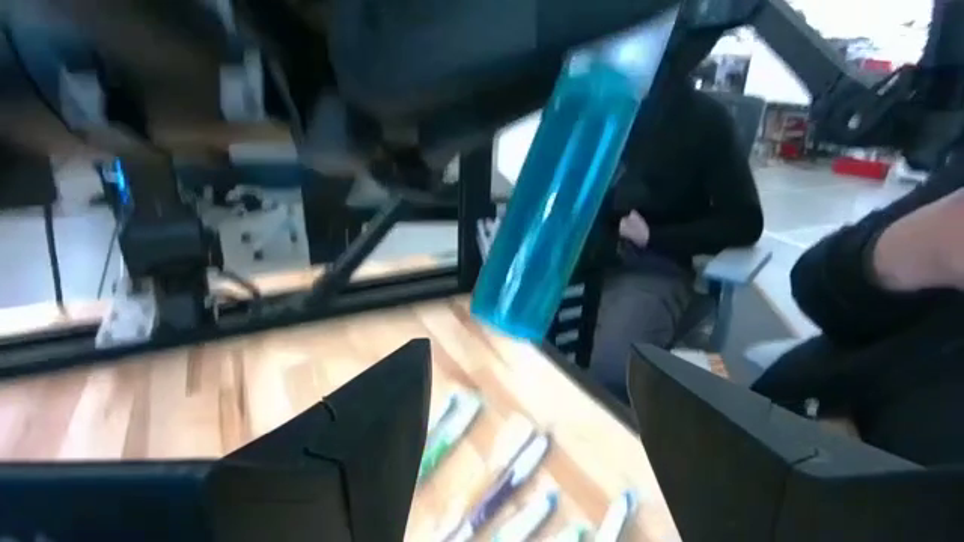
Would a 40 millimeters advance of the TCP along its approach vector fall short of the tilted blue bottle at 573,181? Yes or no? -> no
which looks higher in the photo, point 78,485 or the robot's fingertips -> the robot's fingertips
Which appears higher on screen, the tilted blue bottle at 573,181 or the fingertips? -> the tilted blue bottle at 573,181
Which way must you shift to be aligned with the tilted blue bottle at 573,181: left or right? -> right
